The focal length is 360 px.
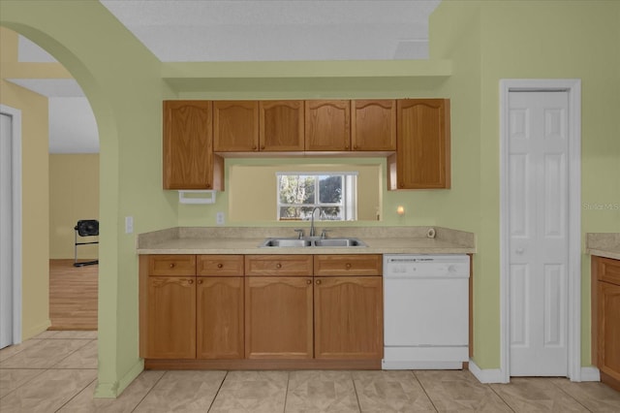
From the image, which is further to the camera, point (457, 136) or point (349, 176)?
point (349, 176)

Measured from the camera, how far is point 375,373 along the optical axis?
8.52 feet

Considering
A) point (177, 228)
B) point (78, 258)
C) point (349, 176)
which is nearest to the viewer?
point (177, 228)

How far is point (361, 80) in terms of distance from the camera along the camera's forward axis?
9.84 feet

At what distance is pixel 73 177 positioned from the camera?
8539 millimetres

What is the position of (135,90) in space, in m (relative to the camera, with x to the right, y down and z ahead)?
(-1.28, -0.84, 2.59)

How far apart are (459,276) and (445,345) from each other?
0.52 metres

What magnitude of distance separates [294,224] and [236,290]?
3.10 ft

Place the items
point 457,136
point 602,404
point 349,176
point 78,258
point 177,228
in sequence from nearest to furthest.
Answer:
point 602,404
point 457,136
point 177,228
point 349,176
point 78,258

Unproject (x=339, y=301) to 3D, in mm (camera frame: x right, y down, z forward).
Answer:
(217, 695, 2613)

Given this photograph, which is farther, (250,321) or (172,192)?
(172,192)

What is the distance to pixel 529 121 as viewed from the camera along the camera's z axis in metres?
2.47

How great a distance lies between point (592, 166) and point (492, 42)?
1108 millimetres

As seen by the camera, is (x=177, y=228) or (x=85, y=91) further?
(x=177, y=228)

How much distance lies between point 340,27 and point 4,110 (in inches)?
121

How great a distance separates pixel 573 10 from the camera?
246cm

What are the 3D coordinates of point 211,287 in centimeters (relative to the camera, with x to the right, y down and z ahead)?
(-72, 60, 262)

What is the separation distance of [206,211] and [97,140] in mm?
5344

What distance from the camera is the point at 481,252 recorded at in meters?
2.48

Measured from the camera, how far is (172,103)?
301cm

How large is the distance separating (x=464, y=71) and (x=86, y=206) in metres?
8.84

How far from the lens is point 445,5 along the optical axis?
295cm

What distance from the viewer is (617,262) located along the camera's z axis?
7.42ft
